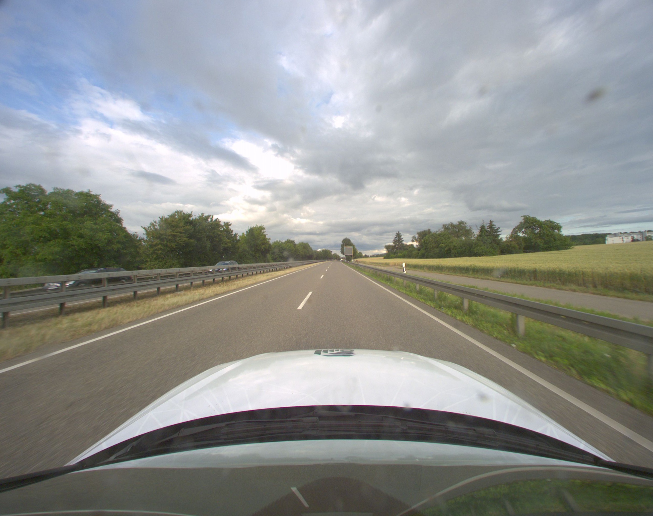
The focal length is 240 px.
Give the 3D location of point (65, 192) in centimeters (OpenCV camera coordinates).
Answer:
(-2954, -702, 2714)

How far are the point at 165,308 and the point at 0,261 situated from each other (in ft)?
111

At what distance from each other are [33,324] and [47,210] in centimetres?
2985

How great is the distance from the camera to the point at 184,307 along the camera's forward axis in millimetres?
8073

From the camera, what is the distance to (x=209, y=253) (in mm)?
40488

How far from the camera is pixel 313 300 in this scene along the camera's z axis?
29.5 ft

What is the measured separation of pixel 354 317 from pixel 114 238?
1233 inches

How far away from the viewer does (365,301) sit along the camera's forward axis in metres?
8.73

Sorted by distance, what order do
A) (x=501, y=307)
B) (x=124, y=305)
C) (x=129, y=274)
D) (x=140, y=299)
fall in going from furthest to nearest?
(x=140, y=299) → (x=129, y=274) → (x=124, y=305) → (x=501, y=307)

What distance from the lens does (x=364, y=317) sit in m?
6.25

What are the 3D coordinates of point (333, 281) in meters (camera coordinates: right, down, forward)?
(0.18, 1.67, 16.84)

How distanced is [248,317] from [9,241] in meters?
31.6

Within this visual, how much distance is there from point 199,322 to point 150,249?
1112 inches

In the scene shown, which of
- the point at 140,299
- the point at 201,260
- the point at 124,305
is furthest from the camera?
the point at 201,260

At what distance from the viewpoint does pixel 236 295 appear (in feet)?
34.7

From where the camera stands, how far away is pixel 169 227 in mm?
30105

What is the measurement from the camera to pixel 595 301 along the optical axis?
30.5 ft

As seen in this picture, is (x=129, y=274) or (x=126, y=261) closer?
(x=129, y=274)

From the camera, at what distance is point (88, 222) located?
25619 mm

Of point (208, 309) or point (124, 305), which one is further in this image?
point (124, 305)

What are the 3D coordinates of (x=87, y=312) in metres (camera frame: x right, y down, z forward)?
(-8.10, 1.83, 8.13)

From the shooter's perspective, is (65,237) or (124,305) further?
(65,237)

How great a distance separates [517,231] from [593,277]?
207 ft
